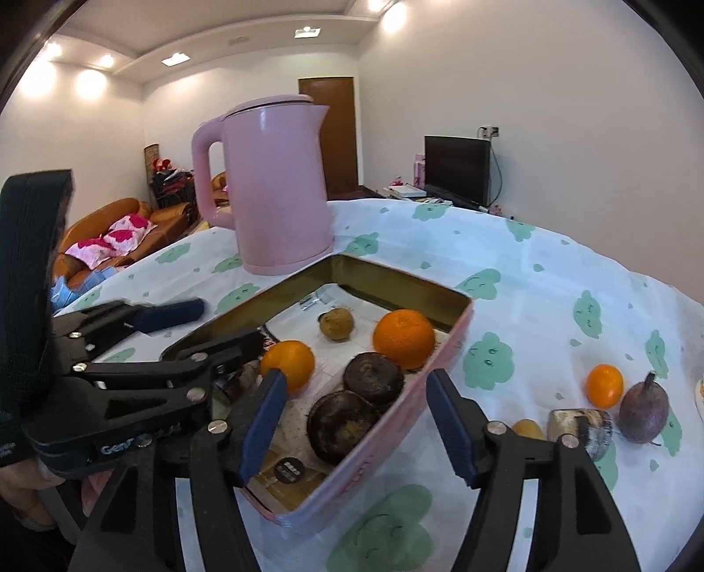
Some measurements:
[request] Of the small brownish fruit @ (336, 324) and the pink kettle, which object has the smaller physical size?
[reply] the small brownish fruit
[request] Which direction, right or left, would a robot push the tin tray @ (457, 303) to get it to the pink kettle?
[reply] left
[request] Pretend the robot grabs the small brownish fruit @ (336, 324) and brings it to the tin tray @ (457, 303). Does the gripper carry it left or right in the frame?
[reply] right
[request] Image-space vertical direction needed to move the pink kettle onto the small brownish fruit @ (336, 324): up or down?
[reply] down
